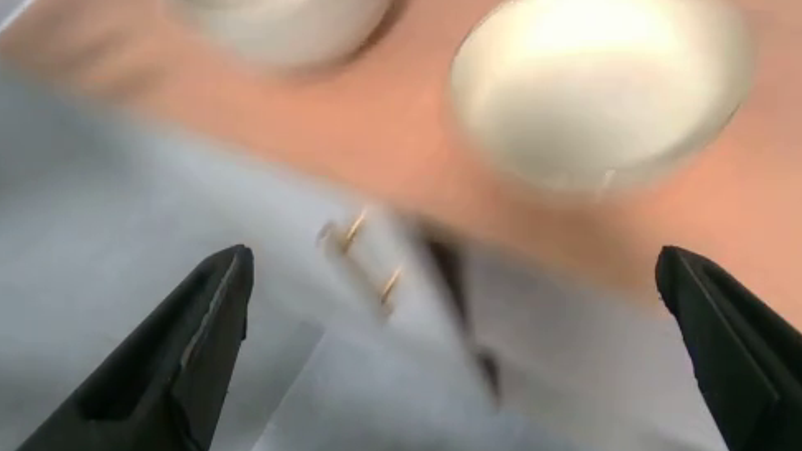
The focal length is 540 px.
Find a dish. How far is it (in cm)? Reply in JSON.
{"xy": [603, 76], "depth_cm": 30.5}
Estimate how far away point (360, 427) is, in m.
1.04
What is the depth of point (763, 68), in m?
0.29
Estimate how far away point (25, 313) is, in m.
0.60
